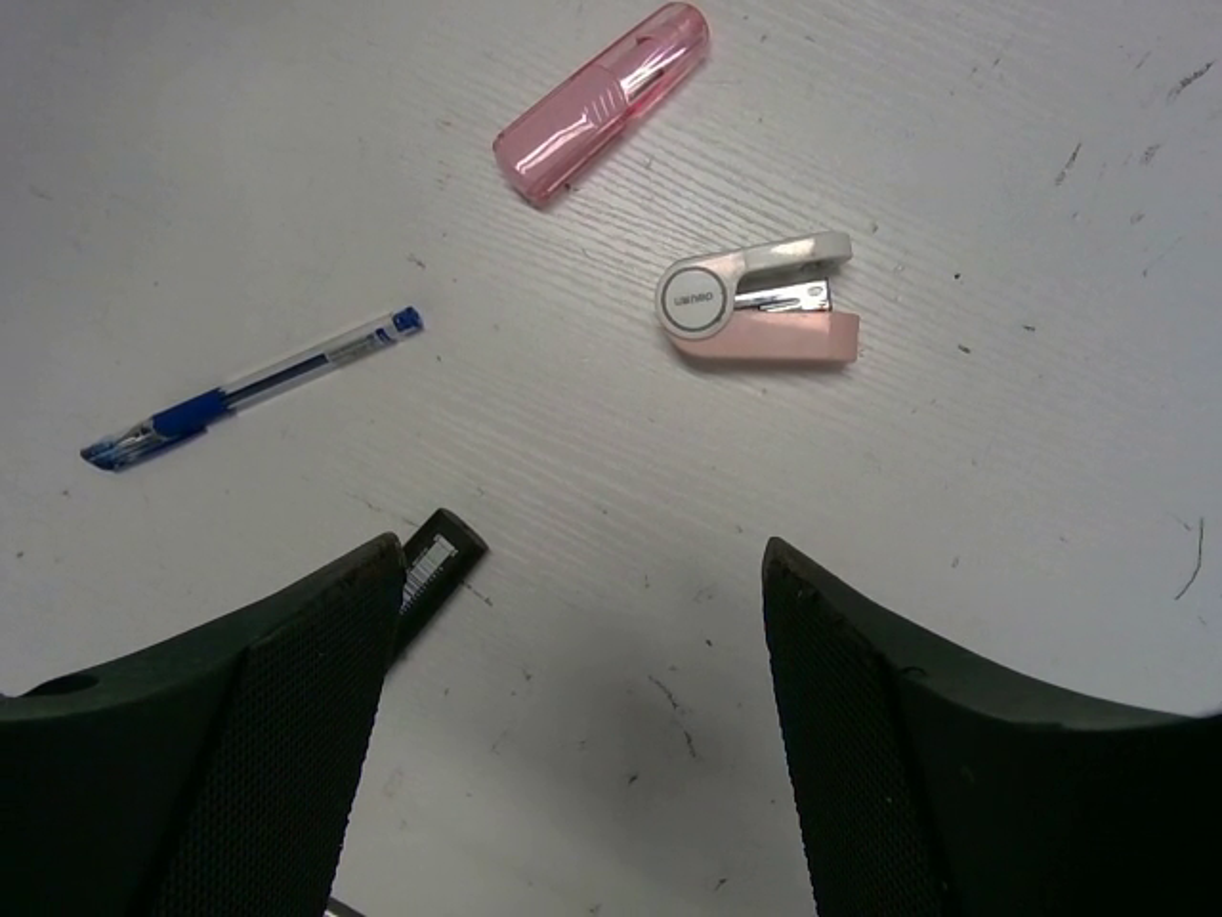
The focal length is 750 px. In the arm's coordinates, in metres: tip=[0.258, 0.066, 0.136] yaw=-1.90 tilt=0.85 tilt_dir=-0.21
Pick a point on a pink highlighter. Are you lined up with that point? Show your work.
Pink highlighter: pixel (634, 75)
Going straight down, the gripper lands at: (640, 501)
Gap right in the picture ≈ -0.002 m
Gap up in the picture ≈ 0.147 m
Picture right, in the arm's axes = (cos(yaw), sin(yaw)) = (cos(-1.90), sin(-1.90)) = (-0.323, -0.946)
Picture up, in the arm's axes = (-sin(yaw), cos(yaw)) = (0.946, -0.323)
Move = gap right × picture right + gap up × picture up = -0.002 × (-0.323, -0.946) + 0.147 × (0.946, -0.323) = (0.140, -0.046) m
Target = tip + move = (0.258, 0.066) + (0.140, -0.046) = (0.398, 0.020) m
Distance to move = √(0.140² + (-0.046)²) = 0.147 m
Lined up (within 0.02 m)? 0.147 ≥ 0.02, so no
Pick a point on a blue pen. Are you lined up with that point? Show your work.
Blue pen: pixel (188, 419)
Going straight down, the gripper lands at: (640, 501)
Gap right in the picture ≈ -0.177 m
Gap up in the picture ≈ 0.029 m
Picture right, in the arm's axes = (cos(yaw), sin(yaw)) = (cos(-1.90), sin(-1.90)) = (-0.323, -0.946)
Picture up, in the arm's axes = (-sin(yaw), cos(yaw)) = (0.946, -0.323)
Move = gap right × picture right + gap up × picture up = -0.177 × (-0.323, -0.946) + 0.029 × (0.946, -0.323) = (0.085, 0.158) m
Target = tip + move = (0.258, 0.066) + (0.085, 0.158) = (0.343, 0.224) m
Distance to move = √(0.085² + 0.158²) = 0.179 m
Lined up (within 0.02 m)? 0.179 ≥ 0.02, so no
